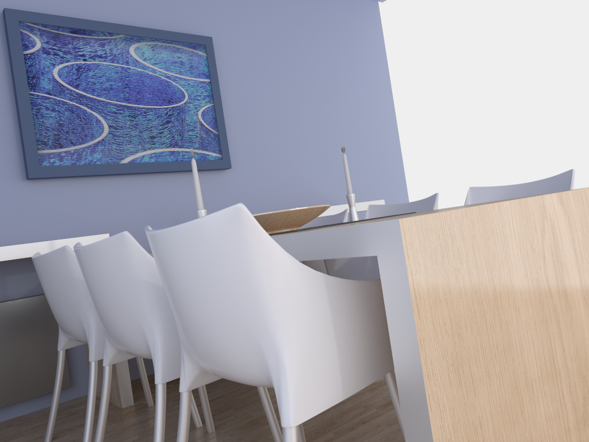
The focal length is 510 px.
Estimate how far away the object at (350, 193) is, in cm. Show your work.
Endpoints: (344, 146), (351, 221)
Physical span ~ 33.8 cm
Span in pixels = sqrt((351 - 344)**2 + (221 - 146)**2) = 75 px
Distance from the camera = focal length * physical span / span in pixels = 510 * 33.8 / 75 = 229.8 cm
